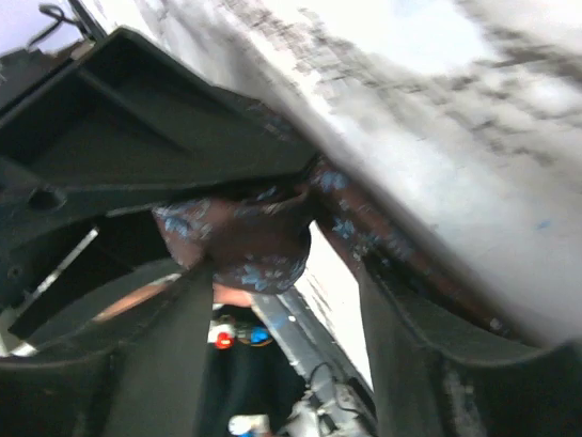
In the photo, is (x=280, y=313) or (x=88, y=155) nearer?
(x=88, y=155)

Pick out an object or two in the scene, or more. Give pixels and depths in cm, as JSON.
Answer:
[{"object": "coil", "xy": [244, 242], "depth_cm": 13.6}]

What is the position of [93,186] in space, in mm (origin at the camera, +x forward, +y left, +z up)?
(123, 58, 9)

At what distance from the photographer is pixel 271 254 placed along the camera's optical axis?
14.0 centimetres

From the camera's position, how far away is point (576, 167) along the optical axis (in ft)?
0.21

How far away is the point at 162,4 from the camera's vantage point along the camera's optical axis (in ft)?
0.69

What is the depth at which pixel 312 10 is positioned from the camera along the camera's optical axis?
0.328ft

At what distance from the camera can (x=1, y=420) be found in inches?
1.95

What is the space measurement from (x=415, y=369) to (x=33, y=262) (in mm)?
147

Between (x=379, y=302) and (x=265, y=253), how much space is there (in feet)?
0.15

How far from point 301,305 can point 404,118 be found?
31.2 centimetres

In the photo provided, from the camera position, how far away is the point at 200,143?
0.462 ft

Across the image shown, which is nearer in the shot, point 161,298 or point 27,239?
point 161,298

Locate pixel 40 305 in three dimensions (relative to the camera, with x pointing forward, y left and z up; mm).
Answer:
(160, 94, -33)

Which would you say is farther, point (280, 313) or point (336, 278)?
point (280, 313)

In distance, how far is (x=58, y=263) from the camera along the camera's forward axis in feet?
0.56

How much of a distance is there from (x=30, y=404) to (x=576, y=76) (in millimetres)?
81

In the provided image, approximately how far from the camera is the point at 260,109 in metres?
0.16
